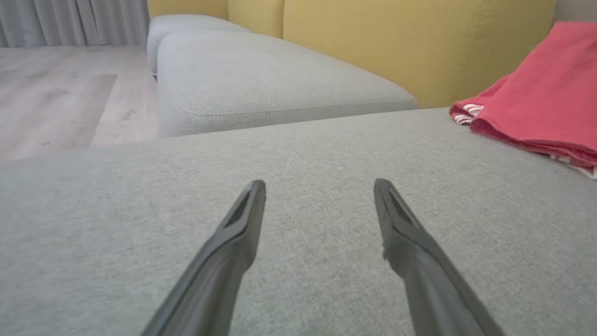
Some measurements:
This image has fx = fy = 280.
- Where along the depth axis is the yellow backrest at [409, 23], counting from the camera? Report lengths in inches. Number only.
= 27.0
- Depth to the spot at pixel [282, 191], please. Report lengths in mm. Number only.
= 186
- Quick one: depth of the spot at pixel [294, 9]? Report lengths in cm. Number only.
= 128.2
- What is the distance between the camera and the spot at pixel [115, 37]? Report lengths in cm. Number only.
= 282.8
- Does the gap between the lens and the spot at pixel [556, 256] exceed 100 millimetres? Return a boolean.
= true
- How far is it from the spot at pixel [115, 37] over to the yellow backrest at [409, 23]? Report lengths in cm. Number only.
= 315.7
